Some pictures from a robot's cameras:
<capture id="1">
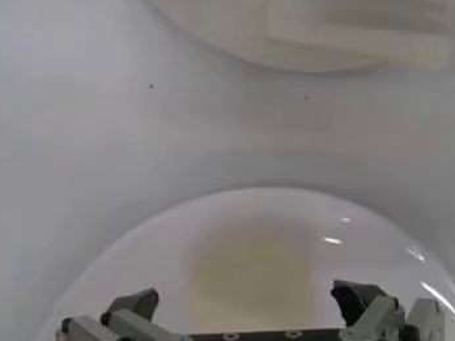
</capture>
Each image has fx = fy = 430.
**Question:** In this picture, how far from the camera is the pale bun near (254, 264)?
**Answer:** 0.278 meters

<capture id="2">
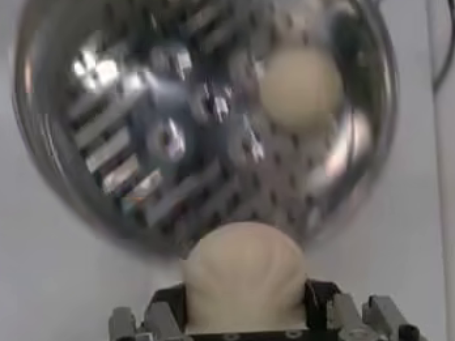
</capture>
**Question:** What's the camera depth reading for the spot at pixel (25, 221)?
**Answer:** 0.489 meters

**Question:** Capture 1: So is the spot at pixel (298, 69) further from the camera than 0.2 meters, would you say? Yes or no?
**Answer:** yes

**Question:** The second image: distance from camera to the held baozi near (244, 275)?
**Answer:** 0.218 meters

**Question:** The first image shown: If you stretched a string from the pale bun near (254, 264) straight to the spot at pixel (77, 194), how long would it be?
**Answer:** 0.123 meters

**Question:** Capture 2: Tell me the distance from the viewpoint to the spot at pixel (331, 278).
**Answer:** 0.541 meters

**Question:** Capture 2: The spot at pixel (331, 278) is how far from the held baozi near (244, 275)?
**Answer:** 0.355 meters

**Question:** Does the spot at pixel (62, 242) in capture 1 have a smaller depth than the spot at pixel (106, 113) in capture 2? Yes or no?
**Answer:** yes

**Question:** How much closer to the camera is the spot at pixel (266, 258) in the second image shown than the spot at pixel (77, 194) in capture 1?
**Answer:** 0.052 meters

